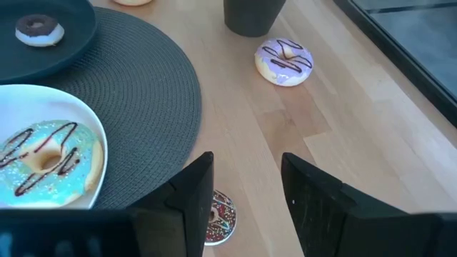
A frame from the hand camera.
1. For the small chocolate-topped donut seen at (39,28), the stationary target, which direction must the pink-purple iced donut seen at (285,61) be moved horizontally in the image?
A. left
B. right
A. left
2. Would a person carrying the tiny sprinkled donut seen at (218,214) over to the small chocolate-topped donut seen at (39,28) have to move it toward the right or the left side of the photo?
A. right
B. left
B. left
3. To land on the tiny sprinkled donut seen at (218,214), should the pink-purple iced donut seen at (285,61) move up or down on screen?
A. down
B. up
A. down
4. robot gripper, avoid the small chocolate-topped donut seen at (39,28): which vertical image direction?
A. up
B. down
B. down
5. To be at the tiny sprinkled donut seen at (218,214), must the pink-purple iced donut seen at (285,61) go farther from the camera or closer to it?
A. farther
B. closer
B. closer
